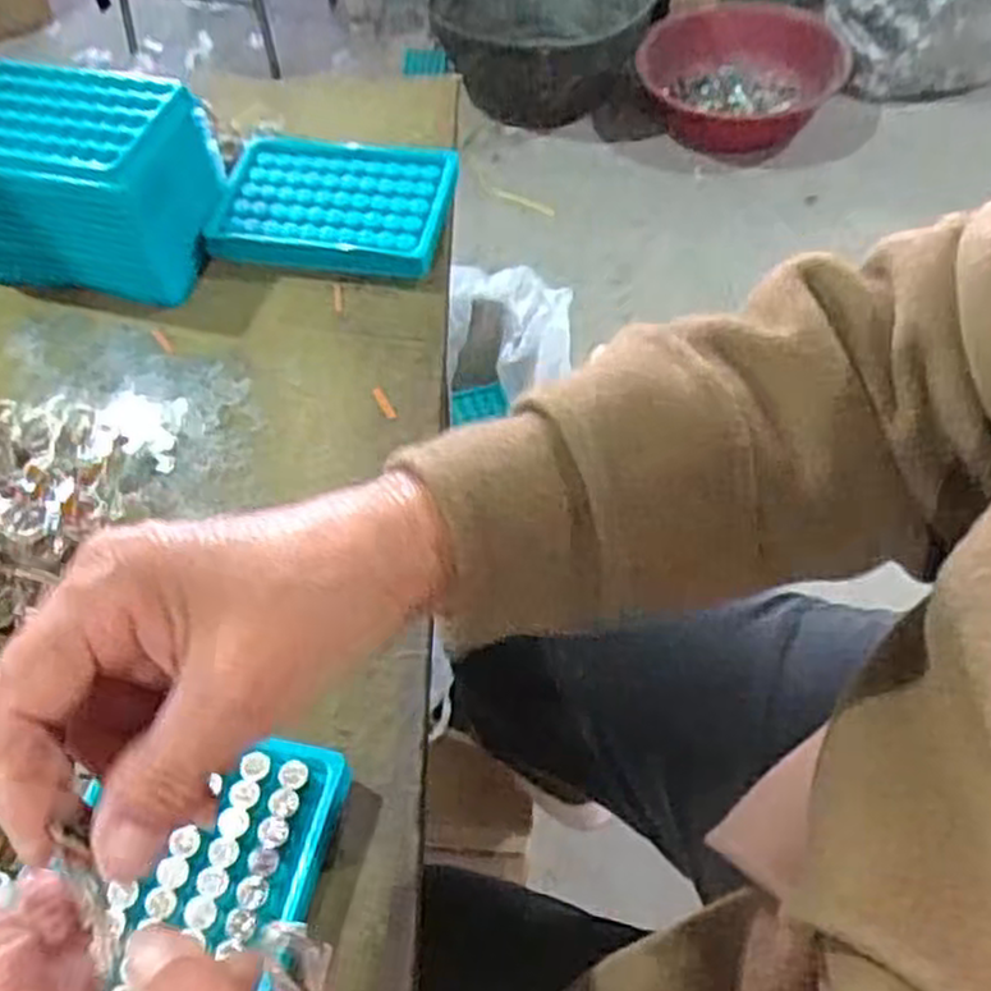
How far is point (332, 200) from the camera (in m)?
0.55
